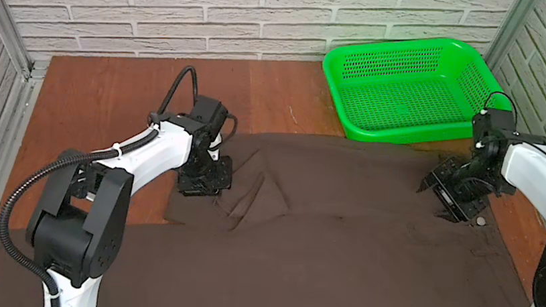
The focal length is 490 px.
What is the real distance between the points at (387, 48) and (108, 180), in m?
0.92
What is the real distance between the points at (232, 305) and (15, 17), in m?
0.83
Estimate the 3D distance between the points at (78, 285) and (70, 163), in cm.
13.6
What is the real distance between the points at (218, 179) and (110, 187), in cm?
37.2
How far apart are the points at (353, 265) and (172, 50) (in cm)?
68.2
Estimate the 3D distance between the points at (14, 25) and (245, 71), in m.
0.57
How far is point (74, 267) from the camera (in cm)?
53.7
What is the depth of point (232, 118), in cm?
87.6
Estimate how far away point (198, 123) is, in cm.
74.9
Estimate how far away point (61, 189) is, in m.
0.55
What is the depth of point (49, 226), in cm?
54.5
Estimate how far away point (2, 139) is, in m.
1.15
